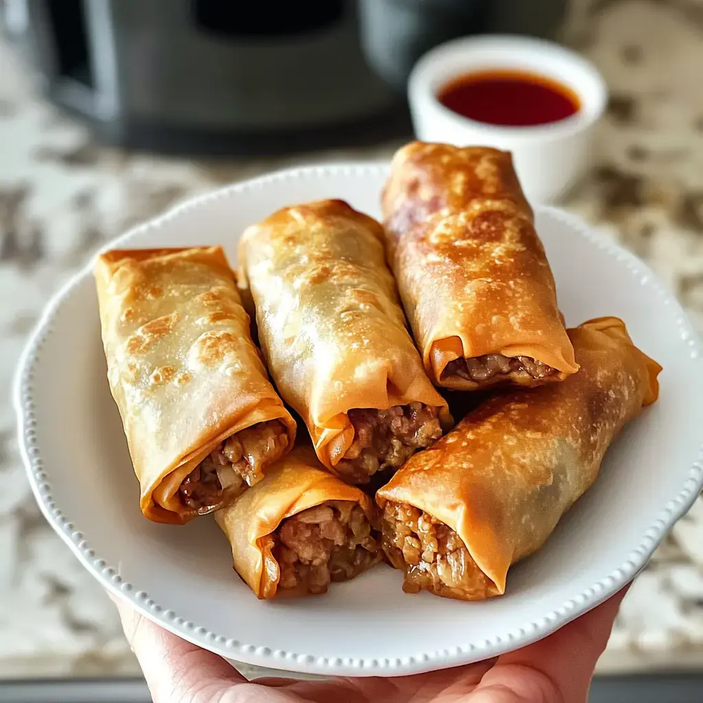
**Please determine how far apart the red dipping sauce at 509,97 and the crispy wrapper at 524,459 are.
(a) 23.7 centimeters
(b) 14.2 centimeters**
a

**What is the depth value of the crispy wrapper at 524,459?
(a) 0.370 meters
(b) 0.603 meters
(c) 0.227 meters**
a

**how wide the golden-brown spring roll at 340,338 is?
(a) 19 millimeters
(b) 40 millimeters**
b

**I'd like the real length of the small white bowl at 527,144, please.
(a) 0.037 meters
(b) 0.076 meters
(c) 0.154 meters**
b

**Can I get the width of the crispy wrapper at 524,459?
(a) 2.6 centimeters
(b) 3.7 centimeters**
b

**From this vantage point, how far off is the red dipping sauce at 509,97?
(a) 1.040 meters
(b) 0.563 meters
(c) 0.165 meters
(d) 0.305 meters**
b

